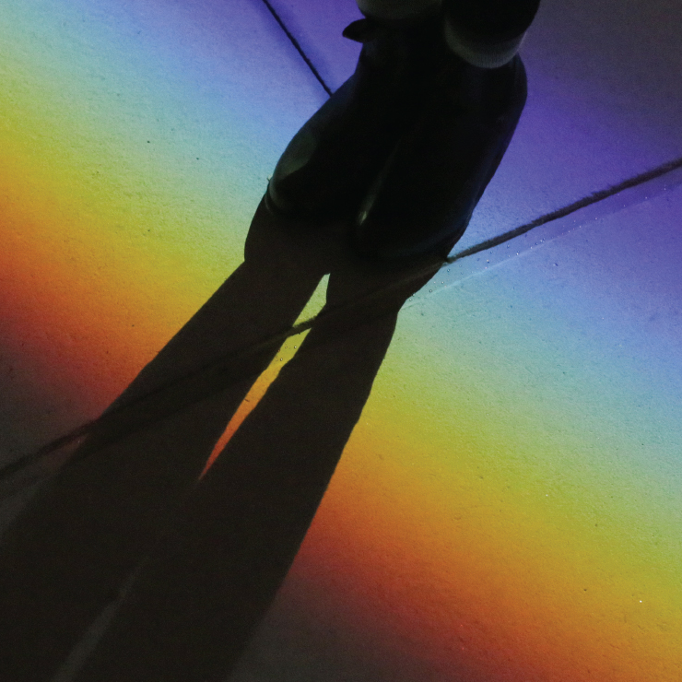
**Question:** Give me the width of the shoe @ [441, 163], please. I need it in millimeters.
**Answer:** 88

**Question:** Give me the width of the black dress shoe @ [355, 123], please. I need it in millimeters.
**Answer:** 74

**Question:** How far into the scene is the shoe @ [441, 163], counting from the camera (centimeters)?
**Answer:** 106

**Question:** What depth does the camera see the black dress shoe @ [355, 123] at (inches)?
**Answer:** 43

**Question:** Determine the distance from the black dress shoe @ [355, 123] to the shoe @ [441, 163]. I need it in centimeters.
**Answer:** 9

